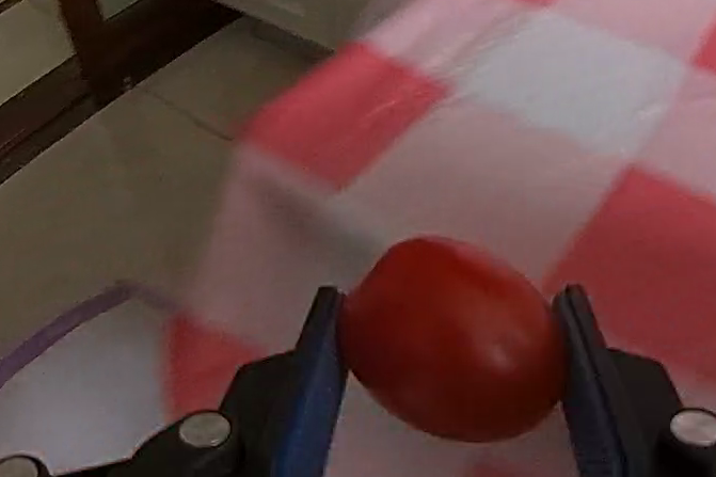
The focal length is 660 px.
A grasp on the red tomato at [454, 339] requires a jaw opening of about 3.8 cm.
